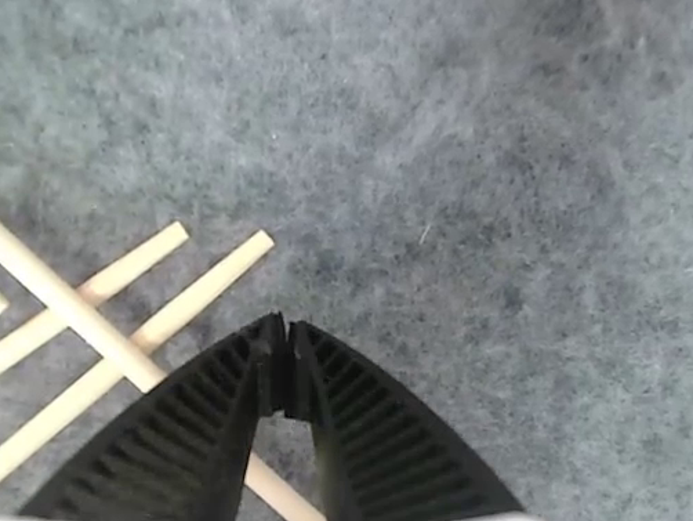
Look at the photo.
ok so point (119, 181) and point (497, 469), which one is further away from the camera in this shot
point (497, 469)
Determine whether point (65, 133) is positioned at a distance of less than 0.25 metres from the camera. (yes/no)
Yes
At what distance from the camera does point (646, 257) appear in m?
0.159
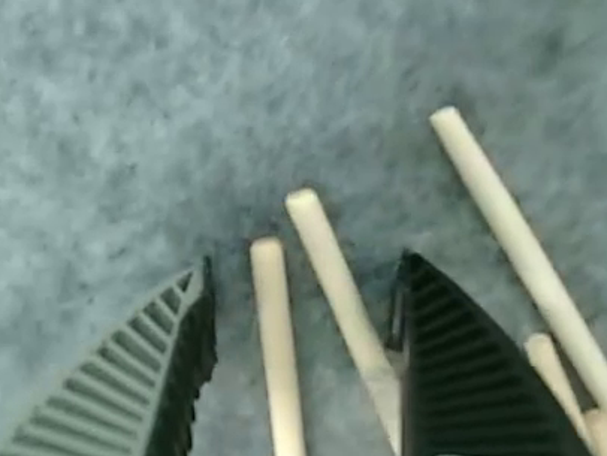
Determine whether point (552, 317) is positioned at a distance of less than 0.06 metres from the camera. (yes/no)
No
At what distance from the camera does point (528, 148) appear in m?
0.119
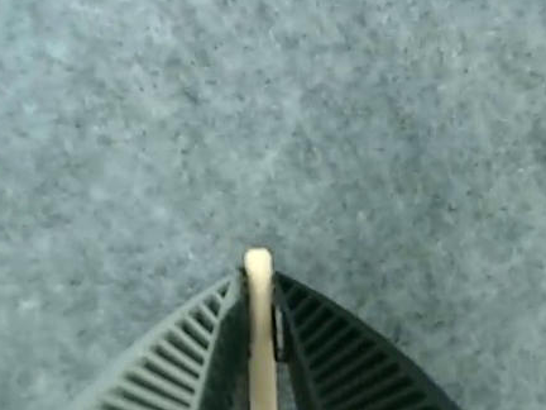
Determine whether point (434, 161) is positioned at a distance of less than 0.3 metres from the camera. (yes/no)
Yes
At what distance from the camera does point (5, 80) appear in m?
0.101
